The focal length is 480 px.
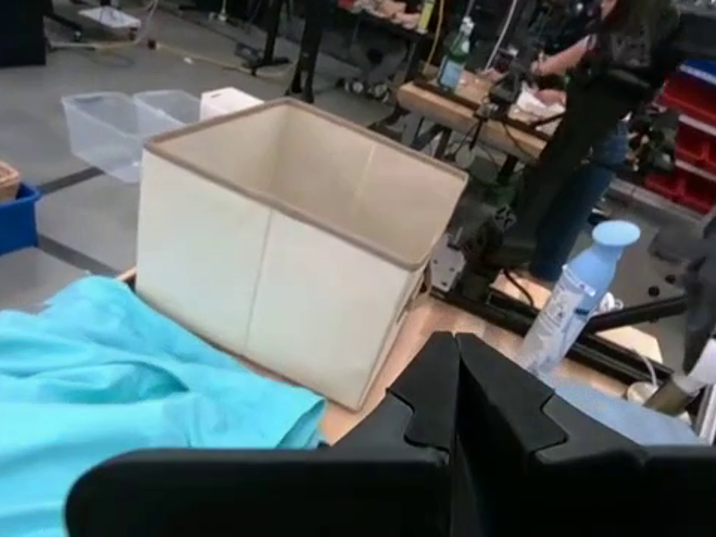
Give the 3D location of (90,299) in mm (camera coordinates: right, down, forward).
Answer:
(-306, 35, 585)

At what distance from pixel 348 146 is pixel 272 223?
0.248m

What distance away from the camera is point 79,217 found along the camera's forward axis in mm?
2289

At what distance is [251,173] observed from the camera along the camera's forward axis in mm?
676

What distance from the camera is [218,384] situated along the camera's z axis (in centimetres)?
54.7

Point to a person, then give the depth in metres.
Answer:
(636, 33), 0.488 metres

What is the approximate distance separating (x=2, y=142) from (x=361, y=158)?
2.701m

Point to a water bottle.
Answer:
(579, 299)

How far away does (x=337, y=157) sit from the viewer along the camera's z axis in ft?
2.323

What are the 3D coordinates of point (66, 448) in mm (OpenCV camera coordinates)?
(-225, 140, 394)

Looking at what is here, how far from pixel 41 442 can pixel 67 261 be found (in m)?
1.879

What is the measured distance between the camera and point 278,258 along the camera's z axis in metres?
0.516

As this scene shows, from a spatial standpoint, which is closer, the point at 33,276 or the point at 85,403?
the point at 85,403

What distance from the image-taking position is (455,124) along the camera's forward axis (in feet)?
6.118

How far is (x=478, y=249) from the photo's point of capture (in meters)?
0.739

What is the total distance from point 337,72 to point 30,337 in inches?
180.60

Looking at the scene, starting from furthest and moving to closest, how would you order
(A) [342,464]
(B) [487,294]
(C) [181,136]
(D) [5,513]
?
1. (B) [487,294]
2. (C) [181,136]
3. (D) [5,513]
4. (A) [342,464]

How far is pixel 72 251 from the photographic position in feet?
6.823

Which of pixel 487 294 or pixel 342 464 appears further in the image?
pixel 487 294
